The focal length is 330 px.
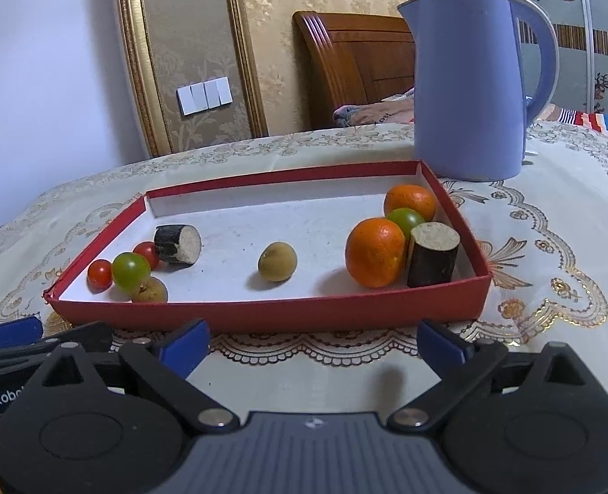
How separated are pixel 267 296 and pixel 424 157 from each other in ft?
0.914

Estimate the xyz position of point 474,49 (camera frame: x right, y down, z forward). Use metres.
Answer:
(0.186, -0.216, 0.282)

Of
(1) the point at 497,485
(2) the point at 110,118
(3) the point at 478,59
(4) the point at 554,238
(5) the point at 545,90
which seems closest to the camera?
(1) the point at 497,485

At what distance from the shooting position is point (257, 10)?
0.973m

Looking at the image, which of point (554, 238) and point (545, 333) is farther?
point (554, 238)

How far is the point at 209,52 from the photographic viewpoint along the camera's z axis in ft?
2.969

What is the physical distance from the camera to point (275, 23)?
1.035 metres

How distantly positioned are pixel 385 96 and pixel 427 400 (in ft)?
4.804

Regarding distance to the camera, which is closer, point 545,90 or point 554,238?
point 554,238

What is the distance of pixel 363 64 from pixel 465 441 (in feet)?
4.690

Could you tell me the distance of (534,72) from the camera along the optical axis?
8.075 feet

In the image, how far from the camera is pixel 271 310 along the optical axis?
0.184 metres

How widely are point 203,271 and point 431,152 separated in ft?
0.967

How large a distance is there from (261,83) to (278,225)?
97.8 centimetres

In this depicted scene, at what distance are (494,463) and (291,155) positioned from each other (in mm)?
509

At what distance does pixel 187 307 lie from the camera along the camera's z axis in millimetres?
189

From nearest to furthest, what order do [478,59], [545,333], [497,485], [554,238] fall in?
[497,485], [545,333], [554,238], [478,59]

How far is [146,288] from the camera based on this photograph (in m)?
0.219

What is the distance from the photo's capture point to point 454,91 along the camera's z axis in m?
0.318

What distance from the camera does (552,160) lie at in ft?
1.227

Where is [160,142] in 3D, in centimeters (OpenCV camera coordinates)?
(-43.5, -31.5, 90.8)

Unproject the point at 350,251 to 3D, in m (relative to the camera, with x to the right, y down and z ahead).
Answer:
(0.030, 0.003, 0.212)

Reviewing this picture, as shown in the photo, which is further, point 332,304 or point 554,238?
point 554,238
